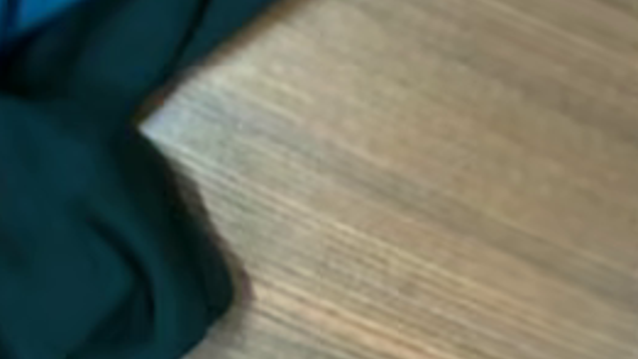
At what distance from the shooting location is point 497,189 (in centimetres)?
25.4

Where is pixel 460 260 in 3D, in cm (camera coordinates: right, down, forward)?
(4.6, 2.6, 25.1)

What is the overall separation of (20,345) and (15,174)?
0.141 feet

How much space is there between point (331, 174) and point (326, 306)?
0.134ft

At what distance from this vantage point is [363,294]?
248 mm

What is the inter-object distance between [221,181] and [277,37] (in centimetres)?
4.9

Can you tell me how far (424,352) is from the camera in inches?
9.70

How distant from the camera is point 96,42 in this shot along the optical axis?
0.241m

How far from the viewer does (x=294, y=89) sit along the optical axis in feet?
0.840

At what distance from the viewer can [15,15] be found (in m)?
0.228

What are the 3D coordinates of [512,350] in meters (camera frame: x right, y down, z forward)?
(0.062, 0.055, 0.247)

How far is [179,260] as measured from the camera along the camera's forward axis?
0.708 feet

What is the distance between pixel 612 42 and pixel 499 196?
0.068 meters

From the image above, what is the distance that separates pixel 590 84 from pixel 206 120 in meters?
0.126

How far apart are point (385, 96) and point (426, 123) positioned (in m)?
0.016

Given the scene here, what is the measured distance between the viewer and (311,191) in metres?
0.252

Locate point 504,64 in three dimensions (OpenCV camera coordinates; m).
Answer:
(0.062, -0.039, 0.260)

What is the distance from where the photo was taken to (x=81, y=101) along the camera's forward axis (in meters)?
0.235
